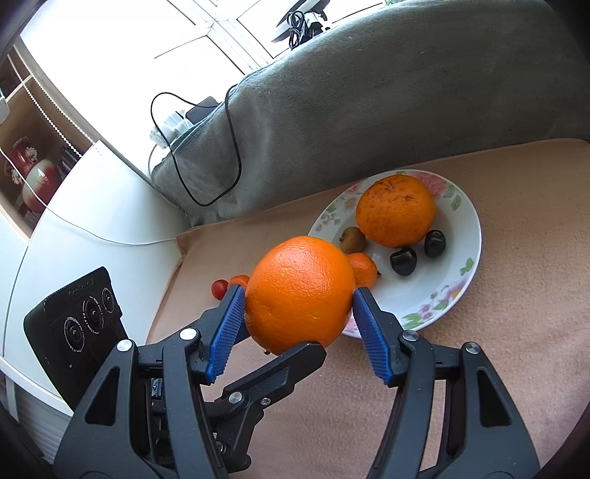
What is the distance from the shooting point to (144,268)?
452 millimetres

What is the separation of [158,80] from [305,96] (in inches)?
23.60

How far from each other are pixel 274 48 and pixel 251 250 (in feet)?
3.141

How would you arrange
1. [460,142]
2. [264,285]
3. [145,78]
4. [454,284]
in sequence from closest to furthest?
1. [264,285]
2. [454,284]
3. [460,142]
4. [145,78]

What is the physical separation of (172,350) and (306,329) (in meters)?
0.064

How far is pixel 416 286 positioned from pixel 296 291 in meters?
0.122

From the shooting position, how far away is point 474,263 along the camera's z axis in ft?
0.414

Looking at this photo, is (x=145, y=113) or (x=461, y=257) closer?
(x=461, y=257)

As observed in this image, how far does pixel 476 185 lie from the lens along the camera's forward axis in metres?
0.175

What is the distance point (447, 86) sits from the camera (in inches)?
5.54

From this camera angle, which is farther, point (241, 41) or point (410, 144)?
point (241, 41)

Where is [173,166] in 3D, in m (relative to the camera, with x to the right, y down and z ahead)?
(-0.240, -0.128, 0.382)

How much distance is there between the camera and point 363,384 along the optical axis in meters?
0.152

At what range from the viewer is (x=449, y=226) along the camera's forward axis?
170 millimetres

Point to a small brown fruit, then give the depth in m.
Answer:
(353, 240), 0.221 m

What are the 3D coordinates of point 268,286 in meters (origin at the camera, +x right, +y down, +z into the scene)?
(-0.014, 0.027, 0.111)

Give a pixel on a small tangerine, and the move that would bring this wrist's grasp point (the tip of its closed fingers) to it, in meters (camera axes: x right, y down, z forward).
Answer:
(363, 269), offset (0.055, -0.006, 0.056)

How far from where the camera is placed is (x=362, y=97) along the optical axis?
0.595 feet

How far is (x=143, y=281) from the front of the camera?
1.464 ft
